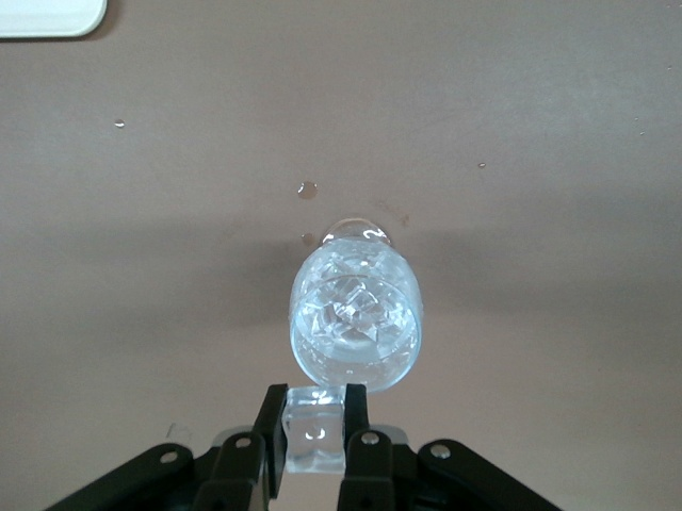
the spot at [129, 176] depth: 38 cm
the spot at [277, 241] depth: 39 cm
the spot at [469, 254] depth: 39 cm
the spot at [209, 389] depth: 43 cm
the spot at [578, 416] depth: 42 cm
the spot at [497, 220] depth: 38 cm
